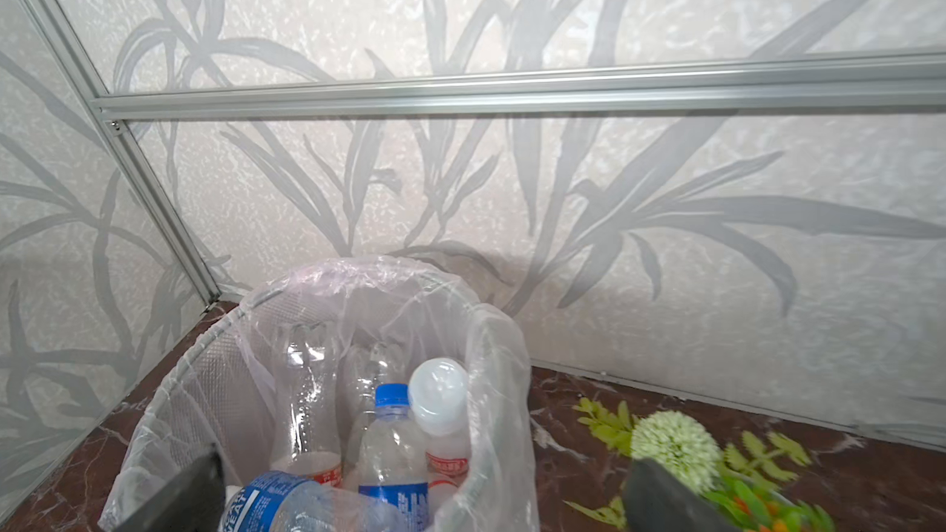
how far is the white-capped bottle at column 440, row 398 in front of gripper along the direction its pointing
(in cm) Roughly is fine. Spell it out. Eighteen centimetres.
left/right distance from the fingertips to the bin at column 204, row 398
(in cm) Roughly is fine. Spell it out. Seventeen centimetres to the left.
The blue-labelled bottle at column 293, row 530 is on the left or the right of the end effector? Left.
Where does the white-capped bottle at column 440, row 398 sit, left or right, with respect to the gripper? Right.
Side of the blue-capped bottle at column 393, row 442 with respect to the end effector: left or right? Left.
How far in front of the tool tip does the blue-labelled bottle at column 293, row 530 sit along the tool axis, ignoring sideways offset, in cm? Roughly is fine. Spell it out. Ten centimetres.
